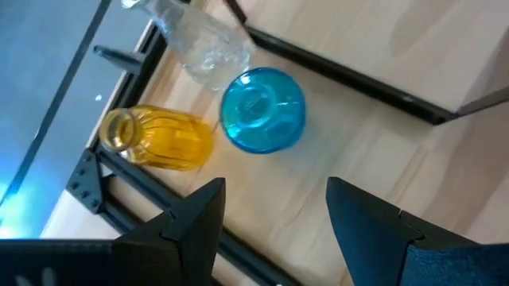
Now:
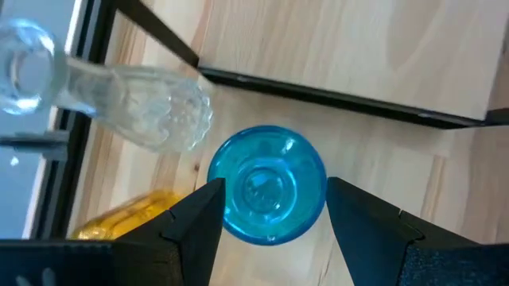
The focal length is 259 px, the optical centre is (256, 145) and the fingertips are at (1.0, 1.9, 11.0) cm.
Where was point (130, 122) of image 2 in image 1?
[188, 47]
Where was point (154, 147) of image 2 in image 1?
[199, 75]
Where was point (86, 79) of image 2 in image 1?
[167, 4]
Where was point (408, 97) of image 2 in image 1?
[398, 80]
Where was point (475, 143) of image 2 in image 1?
[459, 144]
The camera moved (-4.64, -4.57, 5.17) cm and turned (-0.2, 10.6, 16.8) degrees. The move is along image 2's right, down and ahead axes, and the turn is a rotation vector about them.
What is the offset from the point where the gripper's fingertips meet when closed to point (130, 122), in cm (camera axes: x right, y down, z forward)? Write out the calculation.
Same point in image 1: (188, 47)
Lens distortion: small
Corrected for the turn = (188, 47) rotated by (0.2, -10.6, -16.8) degrees = (105, 71)
Parallax in y = 71 - 122 = -51 px
Pixels from centre = 71 - 145 = -74 px
Depth = (focal length * move down - pixels from centre * move ahead) / parallax = (259 * (-4.57) - (-74) * 5.17) / (-51) = (-1183.63 - (-382.58)) / (-51) = -801.05 / (-51) = 15.7 cm
Right of the camera = (x - centre x) * depth / focal length = (130 - 256) * 15.7 / 259 = -7.6 cm
Down from the camera = (y - centre y) * depth / focal length = (122 - 145) * 15.7 / 259 = -1.4 cm
From the fingertips = (right, down, depth) - fingertips = (-7.6, -1.4, 15.7) - (1.0, 1.9, 11.0) = (-8.6, -3.3, 4.7) cm
Between the fingers? no
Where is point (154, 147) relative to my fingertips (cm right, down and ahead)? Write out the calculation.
Same point in image 1: (199, 75)
Lens distortion: small
Corrected for the turn = (199, 75) rotated by (0.2, -10.6, -16.8) degrees = (127, 97)
Parallax in y = 97 - 147 = -50 px
Pixels from centre = 97 - 145 = -48 px
Depth = (focal length * move down - pixels from centre * move ahead) / parallax = (259 * (-4.57) - (-48) * 5.17) / (-50) = (-1183.63 - (-248.16)) / (-50) = -935.47 / (-50) = 18.7 cm
Right of the camera = (x - centre x) * depth / focal length = (154 - 256) * 18.7 / 259 = -7.4 cm
Down from the camera = (y - centre y) * depth / focal length = (147 - 145) * 18.7 / 259 = 0.1 cm
From the fingertips = (right, down, depth) - fingertips = (-7.4, 0.1, 18.7) - (1.0, 1.9, 11.0) = (-8.4, -1.8, 7.7) cm
Between the fingers? no
